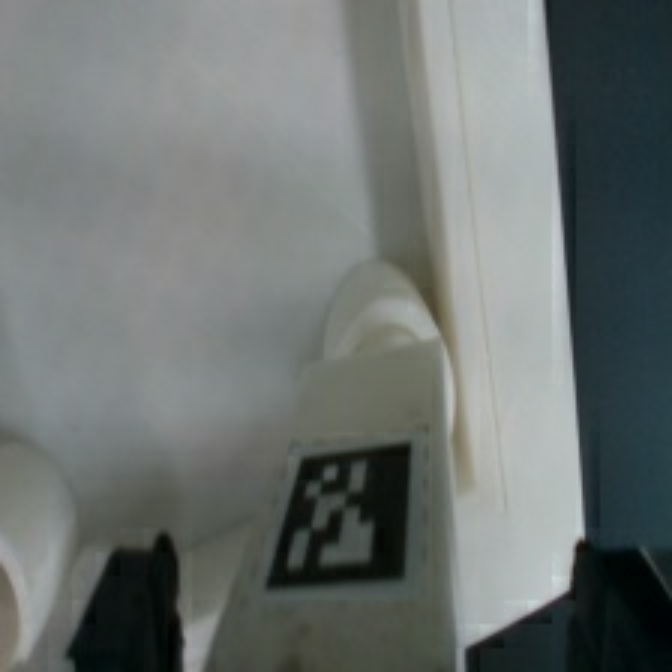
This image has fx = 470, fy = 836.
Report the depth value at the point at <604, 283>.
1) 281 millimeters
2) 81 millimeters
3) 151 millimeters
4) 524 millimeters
3
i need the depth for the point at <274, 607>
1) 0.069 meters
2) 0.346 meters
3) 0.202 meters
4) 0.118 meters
1
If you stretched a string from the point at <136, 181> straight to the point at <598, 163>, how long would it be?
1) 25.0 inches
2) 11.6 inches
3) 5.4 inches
3
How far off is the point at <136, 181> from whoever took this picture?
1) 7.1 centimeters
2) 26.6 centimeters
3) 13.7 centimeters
3
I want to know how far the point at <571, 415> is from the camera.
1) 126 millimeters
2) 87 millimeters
1
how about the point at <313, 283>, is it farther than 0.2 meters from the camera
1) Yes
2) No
2
